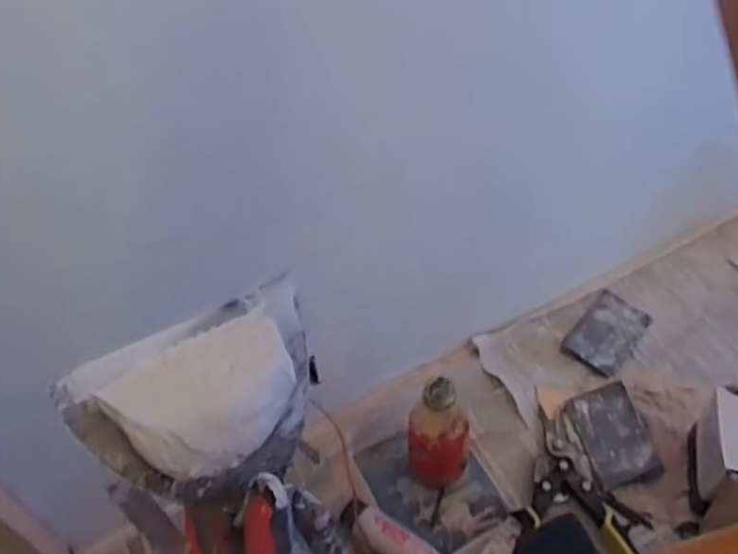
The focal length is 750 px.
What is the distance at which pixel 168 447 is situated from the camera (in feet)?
1.277

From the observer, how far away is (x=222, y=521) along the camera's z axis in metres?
0.421

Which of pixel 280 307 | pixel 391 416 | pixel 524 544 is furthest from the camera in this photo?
pixel 391 416

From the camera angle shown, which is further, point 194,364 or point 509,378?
point 509,378

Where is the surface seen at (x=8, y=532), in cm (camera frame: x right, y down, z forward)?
(-30.2, 21.5, 64.3)

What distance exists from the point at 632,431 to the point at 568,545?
155 mm

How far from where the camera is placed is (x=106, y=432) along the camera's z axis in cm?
39.8

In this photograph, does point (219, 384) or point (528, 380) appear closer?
point (219, 384)

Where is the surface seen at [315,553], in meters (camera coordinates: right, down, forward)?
(-0.031, 0.162, 0.441)

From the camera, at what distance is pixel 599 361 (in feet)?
2.904

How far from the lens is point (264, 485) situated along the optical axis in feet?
1.367

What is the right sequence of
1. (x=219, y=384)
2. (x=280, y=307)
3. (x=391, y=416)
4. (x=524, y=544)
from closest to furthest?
(x=219, y=384)
(x=280, y=307)
(x=524, y=544)
(x=391, y=416)

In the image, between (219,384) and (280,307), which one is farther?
(280,307)

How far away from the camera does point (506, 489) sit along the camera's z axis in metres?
0.809

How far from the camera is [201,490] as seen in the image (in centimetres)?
41.9

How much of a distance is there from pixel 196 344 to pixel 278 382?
51mm

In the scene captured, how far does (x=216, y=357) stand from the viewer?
42.2 cm

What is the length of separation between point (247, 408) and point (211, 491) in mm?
57

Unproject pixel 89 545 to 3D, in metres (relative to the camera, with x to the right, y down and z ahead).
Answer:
(-0.291, 0.280, 0.795)

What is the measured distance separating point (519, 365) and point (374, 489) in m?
0.224

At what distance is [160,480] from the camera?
407 mm

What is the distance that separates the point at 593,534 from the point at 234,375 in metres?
0.508

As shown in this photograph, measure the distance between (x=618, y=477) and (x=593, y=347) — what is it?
6.61 inches
